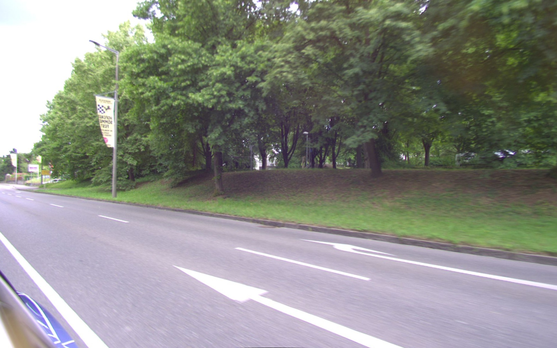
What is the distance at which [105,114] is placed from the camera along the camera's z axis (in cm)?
2193

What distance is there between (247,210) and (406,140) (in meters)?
8.76

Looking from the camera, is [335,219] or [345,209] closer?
[335,219]

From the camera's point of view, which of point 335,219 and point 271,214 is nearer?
point 335,219

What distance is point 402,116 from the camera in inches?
520

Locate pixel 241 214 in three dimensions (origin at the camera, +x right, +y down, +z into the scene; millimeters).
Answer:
(-1305, 1604, 11609)

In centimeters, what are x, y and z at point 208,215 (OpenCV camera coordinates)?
(-279, 178, 1232)

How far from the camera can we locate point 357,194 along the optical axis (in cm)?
1300

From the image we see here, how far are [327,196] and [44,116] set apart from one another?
54.0m

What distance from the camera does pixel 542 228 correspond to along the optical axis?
22.9 feet

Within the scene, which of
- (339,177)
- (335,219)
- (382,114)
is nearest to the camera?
(335,219)

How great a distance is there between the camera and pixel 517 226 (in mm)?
7410

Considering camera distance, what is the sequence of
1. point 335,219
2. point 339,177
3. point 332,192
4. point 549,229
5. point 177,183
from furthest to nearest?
1. point 177,183
2. point 339,177
3. point 332,192
4. point 335,219
5. point 549,229

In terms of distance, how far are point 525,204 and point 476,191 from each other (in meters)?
1.66

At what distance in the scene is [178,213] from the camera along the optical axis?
1404 cm

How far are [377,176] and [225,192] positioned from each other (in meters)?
8.86

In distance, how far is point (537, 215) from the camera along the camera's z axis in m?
8.23

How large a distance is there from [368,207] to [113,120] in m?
20.1

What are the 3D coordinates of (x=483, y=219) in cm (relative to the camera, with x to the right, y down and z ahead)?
(614, 134, 850)

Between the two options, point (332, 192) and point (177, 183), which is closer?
point (332, 192)

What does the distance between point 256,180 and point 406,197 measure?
1023 centimetres

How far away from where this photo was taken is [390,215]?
978cm

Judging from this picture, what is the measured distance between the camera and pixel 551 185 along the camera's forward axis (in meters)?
9.35
